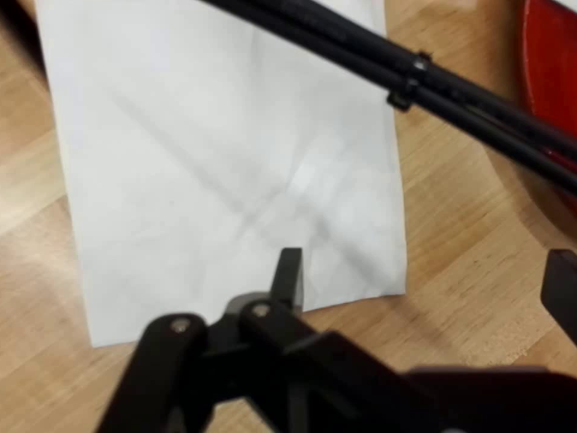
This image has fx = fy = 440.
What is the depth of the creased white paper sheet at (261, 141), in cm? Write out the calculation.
Real size ≈ 16.7 cm
Edge pixels: (64, 174), (393, 119)
Apparent size = √((393 - 64)² + (174 - 119)²) = 334 px
Depth = focal length · real size / apparent size = 440 · 16.7 / 334 = 22.0 cm
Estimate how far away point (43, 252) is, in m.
0.206
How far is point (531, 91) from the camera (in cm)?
24.7
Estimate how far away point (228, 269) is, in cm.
22.9
